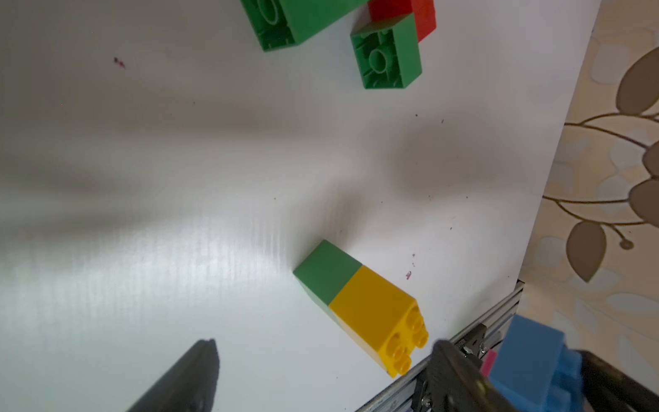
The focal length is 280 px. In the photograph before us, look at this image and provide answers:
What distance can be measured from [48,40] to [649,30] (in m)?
0.753

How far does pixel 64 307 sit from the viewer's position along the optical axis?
0.367 ft

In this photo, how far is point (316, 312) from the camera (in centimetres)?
21.0

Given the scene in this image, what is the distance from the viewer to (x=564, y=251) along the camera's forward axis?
568 millimetres

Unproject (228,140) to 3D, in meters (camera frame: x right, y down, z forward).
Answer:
(-0.049, -0.030, 0.135)

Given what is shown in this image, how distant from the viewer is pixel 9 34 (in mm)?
83

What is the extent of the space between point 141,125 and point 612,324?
0.761 meters

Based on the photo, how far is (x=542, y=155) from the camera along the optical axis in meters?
0.454

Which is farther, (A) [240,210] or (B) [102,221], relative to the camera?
(A) [240,210]

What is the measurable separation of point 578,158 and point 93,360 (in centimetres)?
73.0

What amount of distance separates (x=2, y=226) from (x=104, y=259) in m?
0.032

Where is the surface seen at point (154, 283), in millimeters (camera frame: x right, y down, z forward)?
(-83, 34, 131)

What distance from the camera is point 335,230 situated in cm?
19.9

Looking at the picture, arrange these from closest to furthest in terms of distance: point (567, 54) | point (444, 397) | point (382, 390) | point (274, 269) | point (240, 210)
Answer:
point (444, 397)
point (240, 210)
point (274, 269)
point (382, 390)
point (567, 54)

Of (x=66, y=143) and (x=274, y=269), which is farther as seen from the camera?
(x=274, y=269)

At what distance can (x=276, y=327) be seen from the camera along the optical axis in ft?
0.619

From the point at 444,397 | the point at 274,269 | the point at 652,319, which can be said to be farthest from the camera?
the point at 652,319

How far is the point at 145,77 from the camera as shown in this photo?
107mm

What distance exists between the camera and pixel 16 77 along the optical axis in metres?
0.087

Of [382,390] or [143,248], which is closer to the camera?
[143,248]

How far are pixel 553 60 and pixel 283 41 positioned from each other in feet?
1.404

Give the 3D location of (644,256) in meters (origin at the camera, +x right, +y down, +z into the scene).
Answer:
(0.537, 0.080, 0.487)

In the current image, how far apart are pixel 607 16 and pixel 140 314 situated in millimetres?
774
